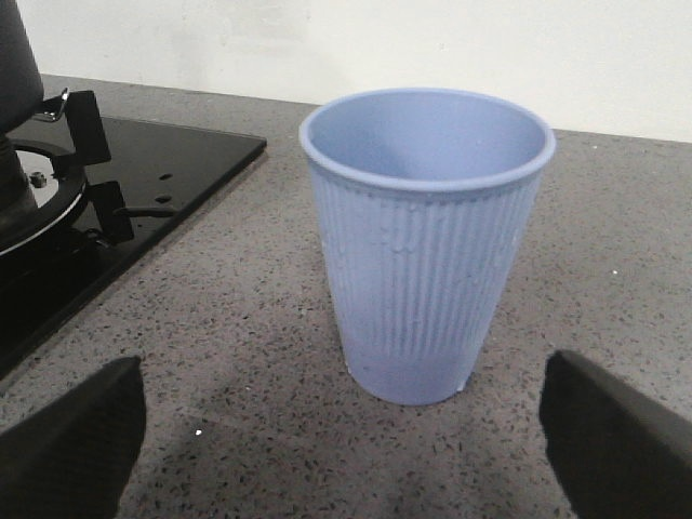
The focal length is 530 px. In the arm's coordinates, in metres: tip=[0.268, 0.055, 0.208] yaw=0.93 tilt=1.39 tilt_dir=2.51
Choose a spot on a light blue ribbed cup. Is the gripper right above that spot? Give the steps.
Light blue ribbed cup: pixel (426, 173)
Going straight down, the gripper lands: below the picture
Offset right in the picture ≈ 0.035 m
Offset up in the picture ≈ 0.126 m
Picture right, in the arm's axes = (cos(yaw), sin(yaw)) = (cos(0.93), sin(0.93)) = (0.598, 0.802)
Picture up, in the arm's axes = (-sin(yaw), cos(yaw)) = (-0.802, 0.598)
Move = offset right · picture right + offset up · picture up = 0.035 · (0.598, 0.802) + 0.126 · (-0.802, 0.598) = (-0.080, 0.103) m
Target = tip + move = (0.268, 0.055) + (-0.080, 0.103) = (0.188, 0.158) m
Distance to move = √((-0.080)² + 0.103²) = 0.130 m
Lined up (within 0.02 m)? 0.130 ≥ 0.02, so no
